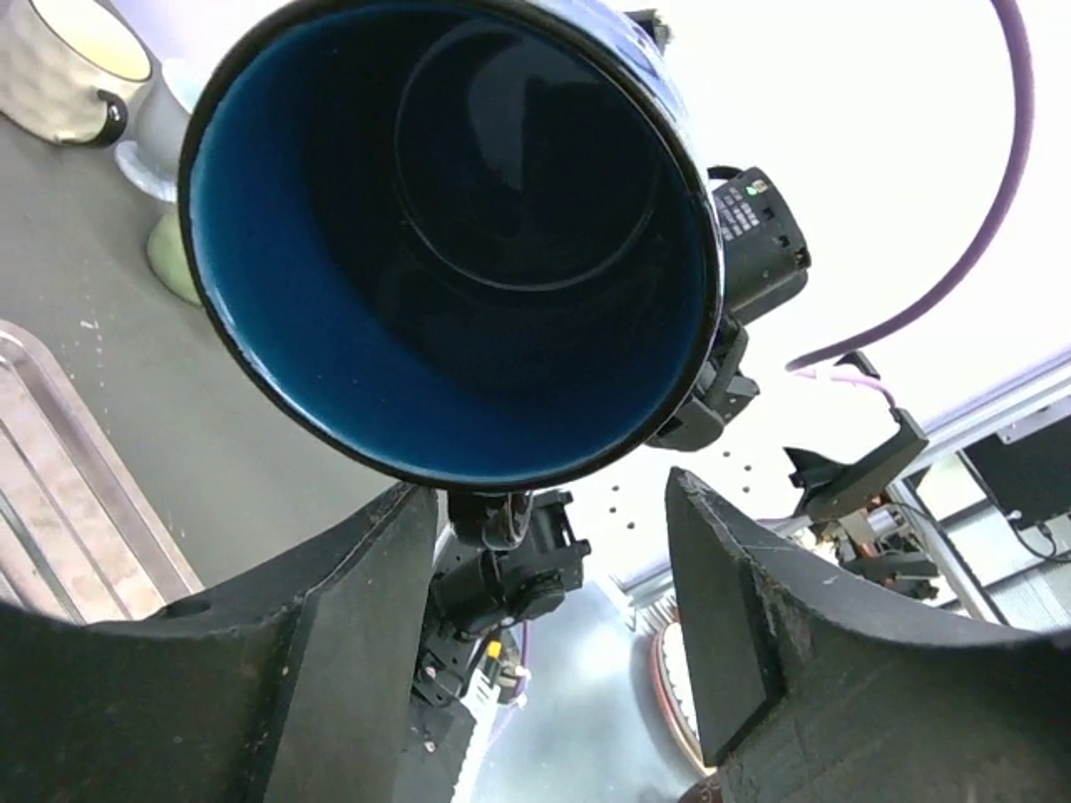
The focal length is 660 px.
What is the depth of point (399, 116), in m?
0.149
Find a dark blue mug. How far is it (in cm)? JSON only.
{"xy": [452, 241], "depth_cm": 16.8}
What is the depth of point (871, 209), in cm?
69.7
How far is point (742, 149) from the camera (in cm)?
69.5
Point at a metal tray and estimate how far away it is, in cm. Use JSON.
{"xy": [87, 552], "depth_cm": 36.9}
